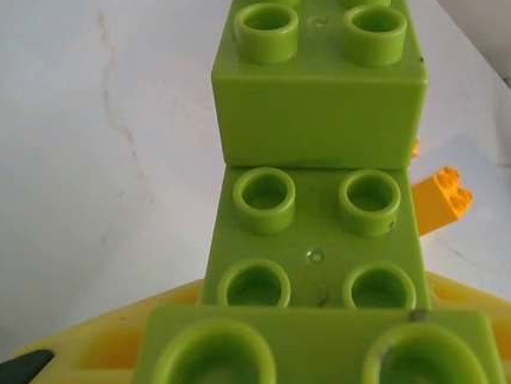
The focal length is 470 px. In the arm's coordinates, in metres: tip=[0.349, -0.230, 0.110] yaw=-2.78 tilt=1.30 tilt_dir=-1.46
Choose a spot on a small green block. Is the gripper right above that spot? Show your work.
Small green block: pixel (305, 236)
Spot straight below the gripper: (315, 299)
Error right in the image ≈ -0.015 m
Error up in the image ≈ 0.003 m
Image right, in the arm's axes = (cos(yaw), sin(yaw)) = (cos(-2.78), sin(-2.78)) = (-0.935, -0.354)
Image up, in the arm's axes = (-sin(yaw), cos(yaw)) = (0.354, -0.935)
Move = error right × image right + error up × image up = -0.015 × (-0.935, -0.354) + 0.003 × (0.354, -0.935) = (0.015, 0.003) m
Goal = tip + move = (0.349, -0.230) + (0.015, 0.003) = (0.364, -0.227) m
Length of the move = √(0.015² + 0.003²) = 0.015 m
Lined up (within 0.02 m)? 0.015 < 0.02, so yes
